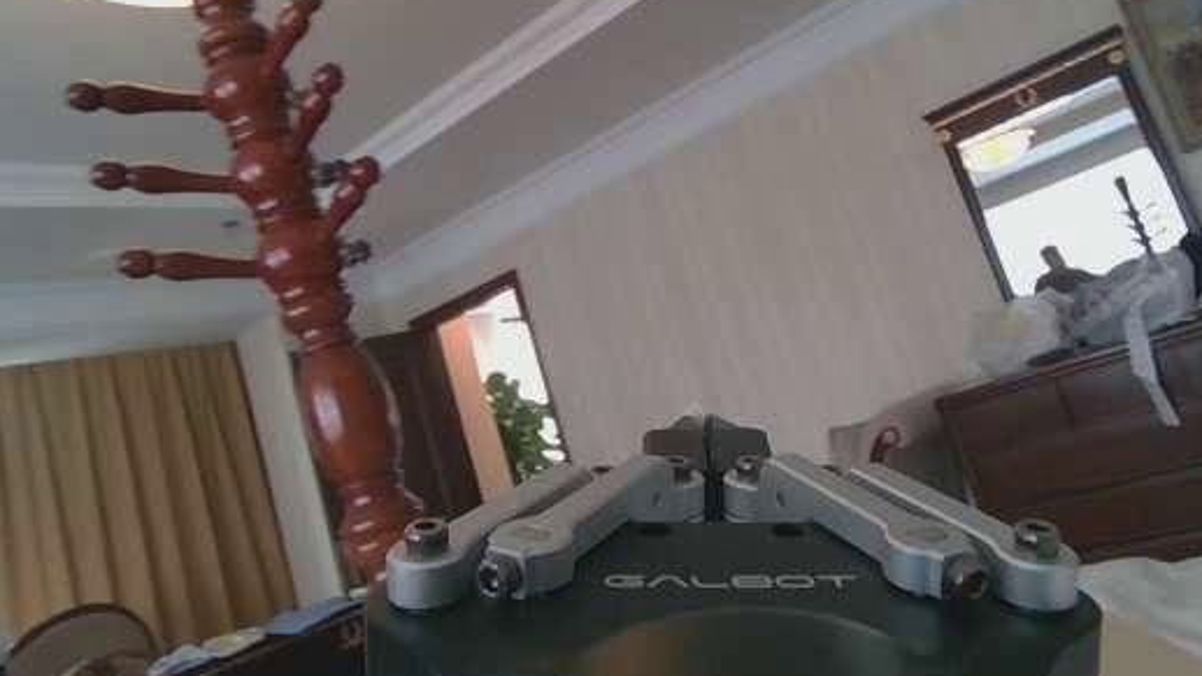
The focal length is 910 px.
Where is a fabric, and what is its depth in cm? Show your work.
Pixel: (89, 482)
Edge pixels: (87, 360), (115, 600)
Size in pixels = sqrt((115 - 87)^2 + (600 - 360)^2) = 242 px
Actual size ≈ 118.6 cm
Distance from the camera = focal length * actual size / size in pixels = 910 * 118.6 / 242 = 446.0 cm
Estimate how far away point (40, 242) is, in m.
3.606
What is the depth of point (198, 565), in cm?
464.2
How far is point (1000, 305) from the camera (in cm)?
350.6
